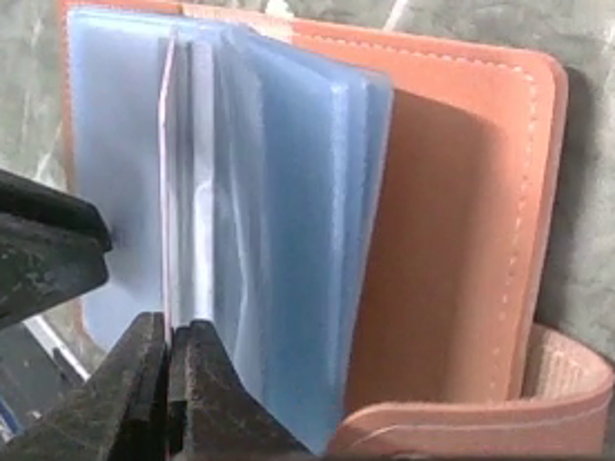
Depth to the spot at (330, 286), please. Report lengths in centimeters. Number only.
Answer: 14.8
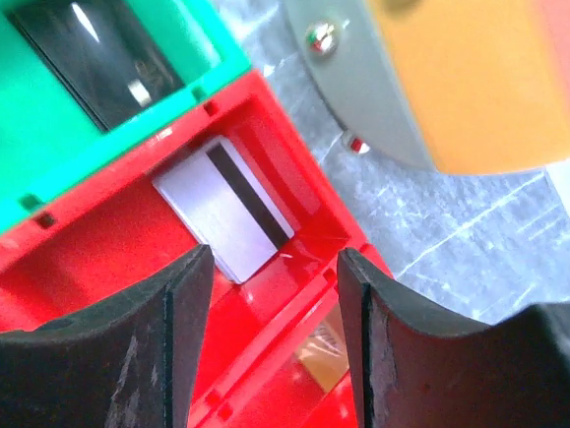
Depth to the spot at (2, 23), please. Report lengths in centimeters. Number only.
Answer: 21.3
